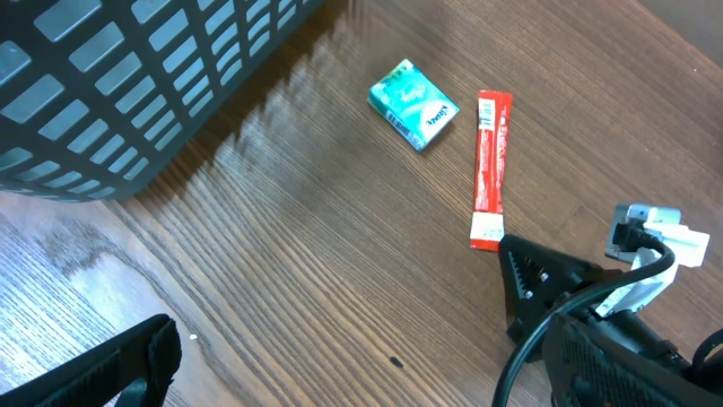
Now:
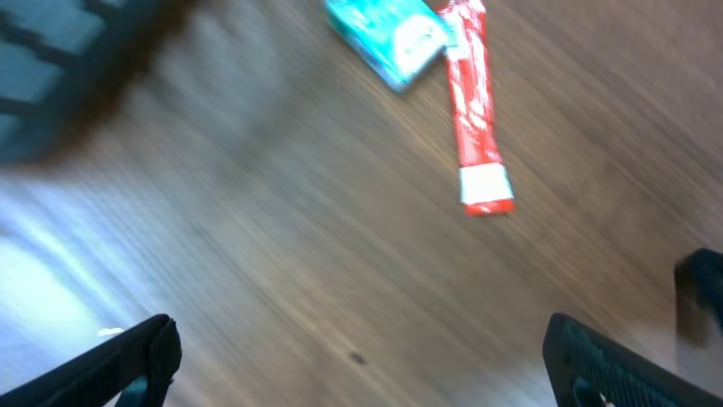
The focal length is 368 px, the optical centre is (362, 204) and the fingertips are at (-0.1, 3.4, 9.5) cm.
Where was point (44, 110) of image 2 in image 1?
[162, 156]
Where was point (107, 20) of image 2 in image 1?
[214, 93]
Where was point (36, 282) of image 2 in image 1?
[135, 293]
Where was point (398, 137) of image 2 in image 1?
[422, 185]
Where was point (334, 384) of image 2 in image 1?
[377, 385]
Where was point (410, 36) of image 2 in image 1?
[431, 113]
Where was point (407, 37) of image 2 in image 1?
[429, 114]
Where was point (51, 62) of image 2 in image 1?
[177, 120]
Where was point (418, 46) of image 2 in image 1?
[437, 120]
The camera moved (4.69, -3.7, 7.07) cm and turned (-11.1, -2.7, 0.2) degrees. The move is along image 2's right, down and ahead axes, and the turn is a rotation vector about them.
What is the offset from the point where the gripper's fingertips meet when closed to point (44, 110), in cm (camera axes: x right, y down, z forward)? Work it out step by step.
In image 1: (162, 156)
Lens distortion: small
With the camera's turn undone = (162, 156) rotated by (11.1, 2.7, -0.2) degrees = (175, 84)
Parallax in x = 175 - 44 = 131 px
Pixels from centre = 175 - 362 = -187 px
Depth = (focal length * move right - pixels from centre * move ahead) / parallax = (368 * 4.69 - (-187) * 7.07) / 131 = (1725.92 - (-1322.09)) / 131 = 3048.01 / 131 = 23.3 cm
Right of the camera: about -20.4 cm
Down from the camera: about -6.1 cm
From the fingertips = (right, down, depth) - fingertips = (-20.4, -6.1, 23.3) - (-0.1, 3.4, 9.5) = (-20.3, -9.5, 13.8) cm
Is that point where the fingertips would close? no
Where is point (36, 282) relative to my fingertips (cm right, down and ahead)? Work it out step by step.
In image 1: (135, 293)
Lens distortion: small
With the camera's turn undone = (135, 293) rotated by (11.1, 2.7, -0.2) degrees = (164, 219)
Parallax in x = 164 - 36 = 128 px
Pixels from centre = 164 - 362 = -198 px
Depth = (focal length * move right - pixels from centre * move ahead) / parallax = (368 * 4.69 - (-198) * 7.07) / 128 = (1725.92 - (-1399.86)) / 128 = 3125.78 / 128 = 24.4 cm
Right of the camera: about -21.9 cm
Down from the camera: about 5.2 cm
From the fingertips = (right, down, depth) - fingertips = (-21.9, 5.2, 24.4) - (-0.1, 3.4, 9.5) = (-21.8, 1.8, 14.9) cm
Is that point where the fingertips would close? no
